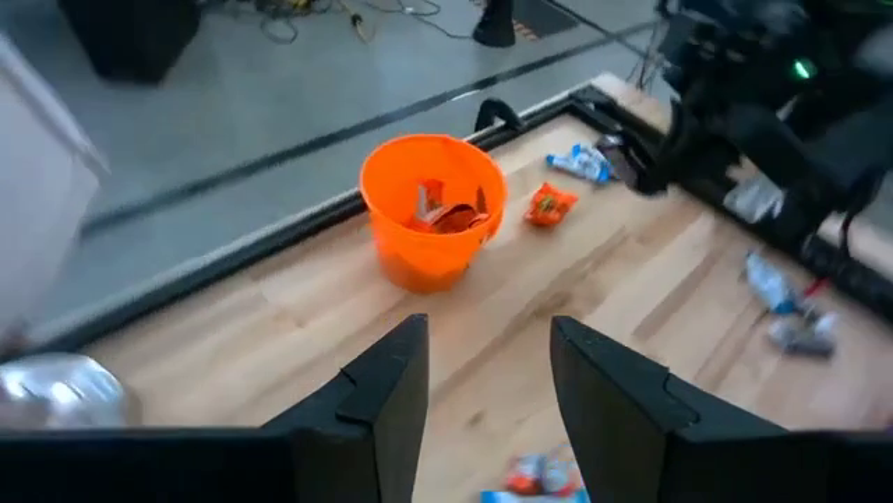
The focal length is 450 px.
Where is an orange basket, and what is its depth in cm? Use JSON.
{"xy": [423, 257], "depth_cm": 44.0}
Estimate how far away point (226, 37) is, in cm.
234.1
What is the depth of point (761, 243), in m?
0.617
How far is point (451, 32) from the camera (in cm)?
267.9
